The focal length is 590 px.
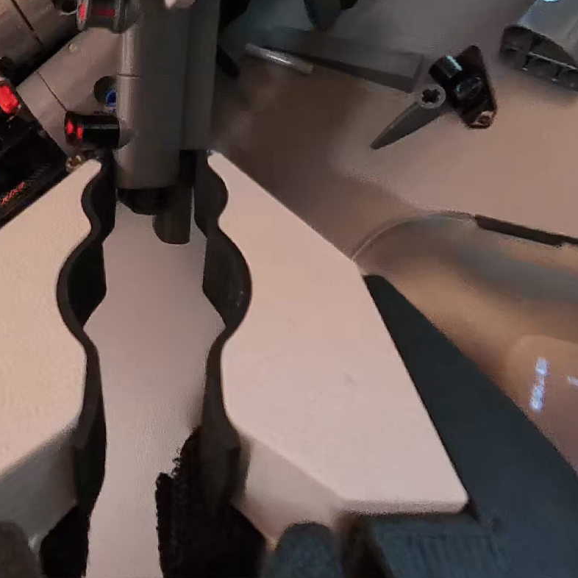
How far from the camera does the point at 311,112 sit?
18.3 cm

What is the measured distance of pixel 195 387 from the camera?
174mm

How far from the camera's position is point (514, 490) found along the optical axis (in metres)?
0.07

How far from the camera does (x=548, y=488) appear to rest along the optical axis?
7.5 centimetres
